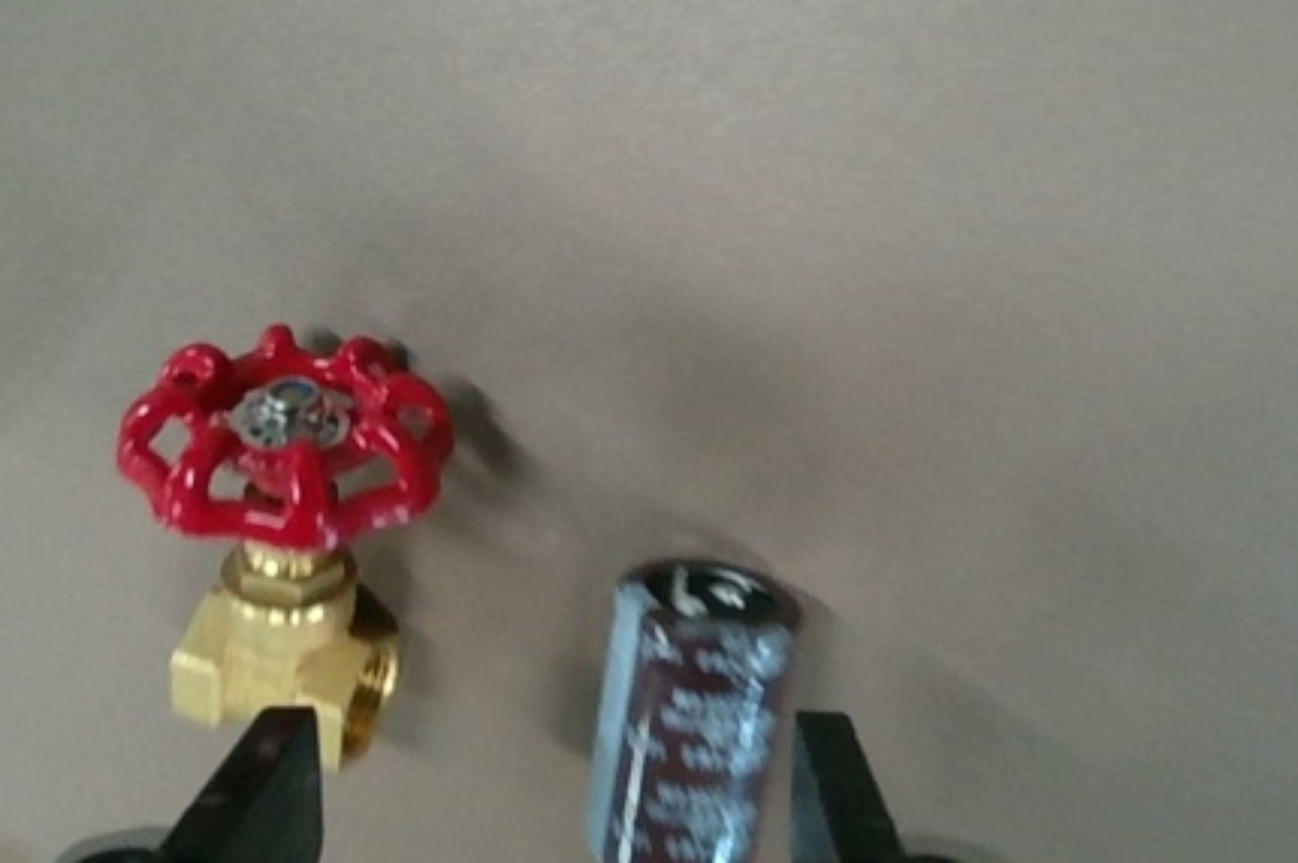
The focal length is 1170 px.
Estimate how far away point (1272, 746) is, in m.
0.19
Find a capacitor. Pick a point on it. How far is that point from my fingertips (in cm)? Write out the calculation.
Where the fingertips would meet: at (552, 802), depth: about 16.4 cm
Capacitor: at (707, 632), depth: about 17.9 cm
Forward = object depth - fingertip depth = 17.9 - 16.4 = 1.5 cm
Right of the fingertips: about 2.3 cm
Down from the fingertips: about -2.1 cm
Total distance = sqrt(forward^2 + right^2 + down^2) = sqrt(1.5^2 + 2.3^2 + (-2.1)^2) = 3.5 cm
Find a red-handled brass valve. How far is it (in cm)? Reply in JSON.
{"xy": [318, 451], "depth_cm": 17.5}
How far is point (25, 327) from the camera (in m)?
0.23
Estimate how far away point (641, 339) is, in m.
0.20
